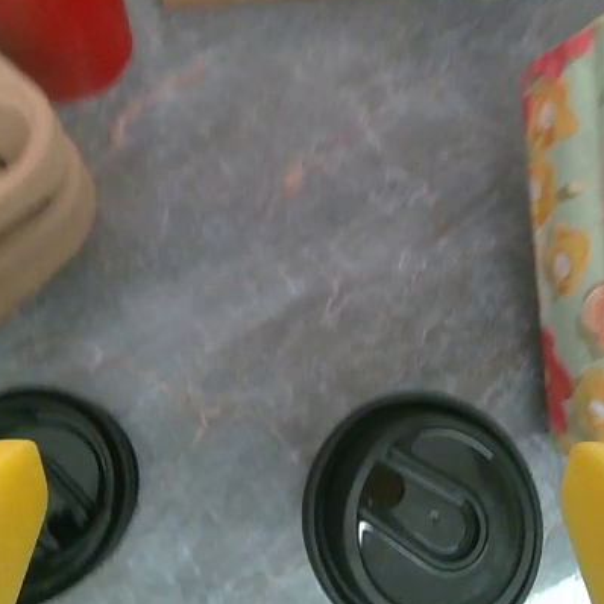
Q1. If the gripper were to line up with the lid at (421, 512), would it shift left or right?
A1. Right

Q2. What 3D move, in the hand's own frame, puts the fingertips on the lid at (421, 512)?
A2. Right 4.2 cm, down 10.3 cm, forward 7.9 cm

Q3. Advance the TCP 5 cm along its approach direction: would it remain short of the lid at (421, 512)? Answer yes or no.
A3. Yes

